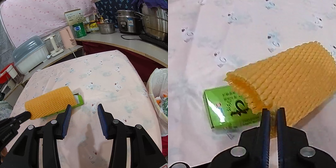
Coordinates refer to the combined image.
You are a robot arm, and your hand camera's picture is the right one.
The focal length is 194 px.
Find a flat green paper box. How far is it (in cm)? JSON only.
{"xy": [225, 111], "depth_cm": 19.0}
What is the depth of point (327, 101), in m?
0.25
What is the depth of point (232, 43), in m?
0.29
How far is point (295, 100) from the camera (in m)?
0.15
